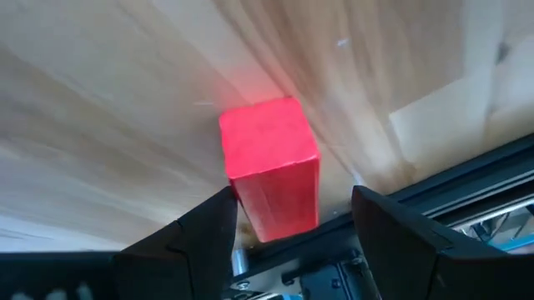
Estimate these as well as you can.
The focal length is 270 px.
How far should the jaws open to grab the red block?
29 mm.
